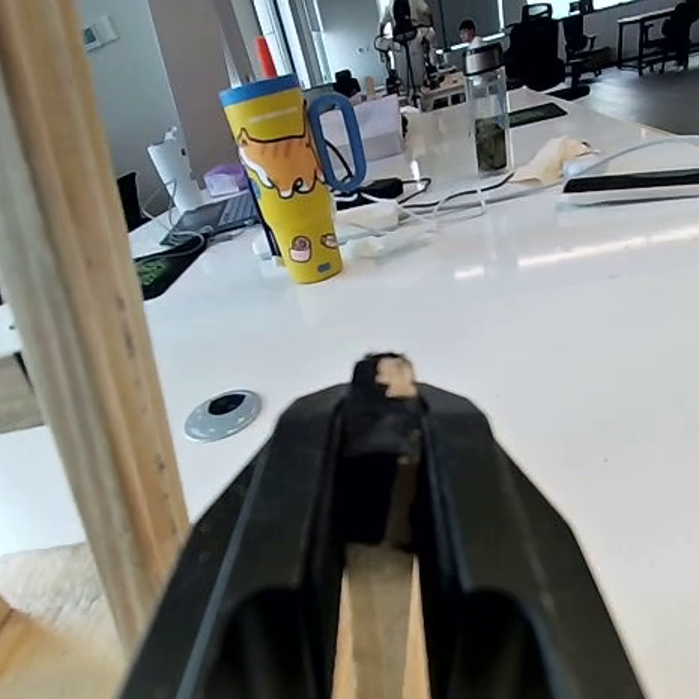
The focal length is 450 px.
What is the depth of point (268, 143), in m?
0.46
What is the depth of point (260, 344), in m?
0.40
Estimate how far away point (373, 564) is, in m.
0.08
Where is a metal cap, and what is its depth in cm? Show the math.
Location: (483, 59)
Edges: (464, 63), (501, 55)
Apparent span = sqrt((501 - 464)**2 + (63 - 55)**2) = 38 px
True span ~ 5.5 cm
Distance = focal length * true span / apparent span = 450 * 5.5 / 38 = 65.1 cm
